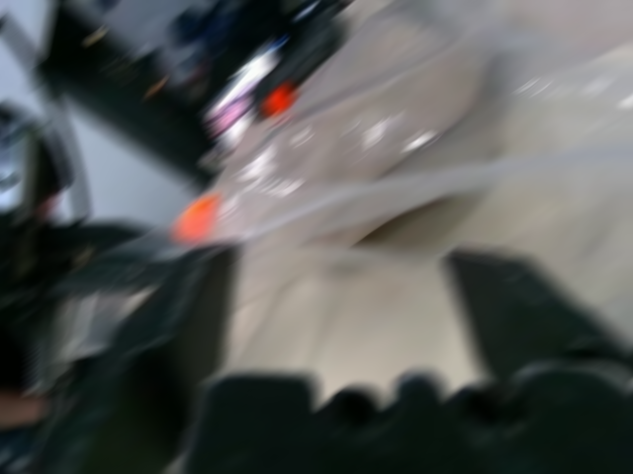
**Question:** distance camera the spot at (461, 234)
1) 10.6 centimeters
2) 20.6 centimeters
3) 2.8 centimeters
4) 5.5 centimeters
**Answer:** 2) 20.6 centimeters

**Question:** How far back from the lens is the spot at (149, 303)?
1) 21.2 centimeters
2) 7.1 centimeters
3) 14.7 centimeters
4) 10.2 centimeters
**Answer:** 2) 7.1 centimeters

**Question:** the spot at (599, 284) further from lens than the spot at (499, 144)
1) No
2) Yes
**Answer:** 1) No

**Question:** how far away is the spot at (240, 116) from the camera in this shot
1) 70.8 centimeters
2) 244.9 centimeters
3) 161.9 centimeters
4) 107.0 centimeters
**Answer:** 4) 107.0 centimeters

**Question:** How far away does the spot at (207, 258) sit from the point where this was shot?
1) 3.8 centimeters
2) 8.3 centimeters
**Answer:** 2) 8.3 centimeters

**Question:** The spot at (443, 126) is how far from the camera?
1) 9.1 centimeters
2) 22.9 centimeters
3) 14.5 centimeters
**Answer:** 2) 22.9 centimeters

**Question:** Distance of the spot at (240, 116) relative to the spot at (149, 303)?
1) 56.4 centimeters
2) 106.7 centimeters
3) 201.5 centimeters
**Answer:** 2) 106.7 centimeters

